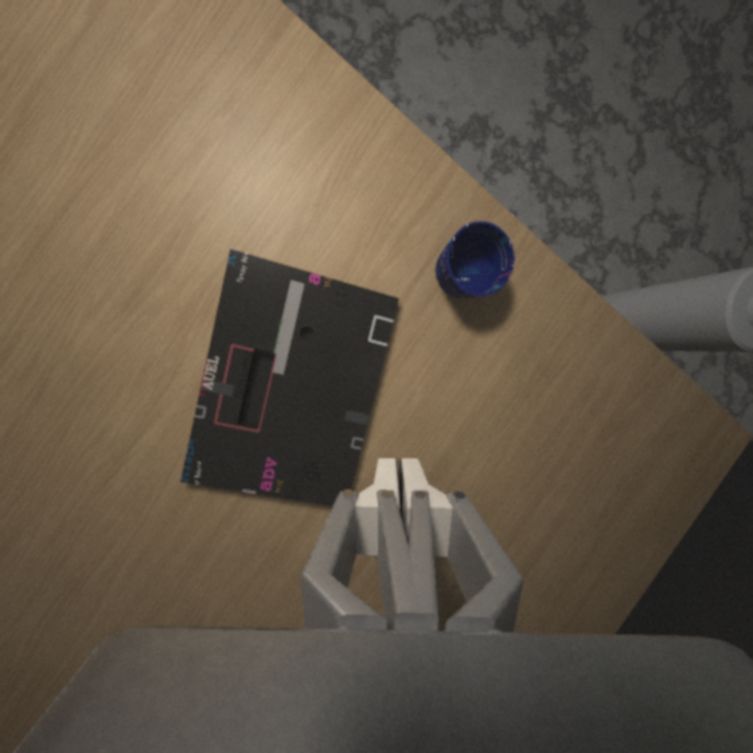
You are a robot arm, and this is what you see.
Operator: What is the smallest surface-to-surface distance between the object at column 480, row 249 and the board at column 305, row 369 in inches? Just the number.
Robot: 1.6
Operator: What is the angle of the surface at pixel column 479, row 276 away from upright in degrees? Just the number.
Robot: 89
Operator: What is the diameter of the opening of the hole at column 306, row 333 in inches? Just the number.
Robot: 0.4
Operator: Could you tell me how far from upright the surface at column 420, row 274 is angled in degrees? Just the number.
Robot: 90
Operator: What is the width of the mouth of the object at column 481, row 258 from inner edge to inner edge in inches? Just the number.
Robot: 2.1
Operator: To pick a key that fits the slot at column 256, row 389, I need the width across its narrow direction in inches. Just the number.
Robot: 0.7
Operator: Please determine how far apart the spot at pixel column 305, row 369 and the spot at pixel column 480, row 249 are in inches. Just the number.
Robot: 7.5
